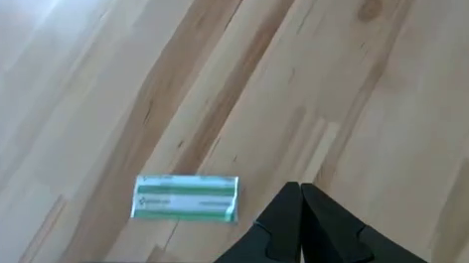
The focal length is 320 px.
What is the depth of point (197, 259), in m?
0.251
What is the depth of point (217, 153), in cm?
26.8
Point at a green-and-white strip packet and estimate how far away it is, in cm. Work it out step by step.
Position in the image: (185, 199)
Endpoints: (132, 196), (237, 199)
Apparent size = √((237 - 132)² + (199 - 196)²) = 105 px
Actual size ≈ 9.0 cm
Distance from the camera = focal length · actual size / apparent size = 320 · 9.0 / 105 = 27.4 cm
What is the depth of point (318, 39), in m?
0.278
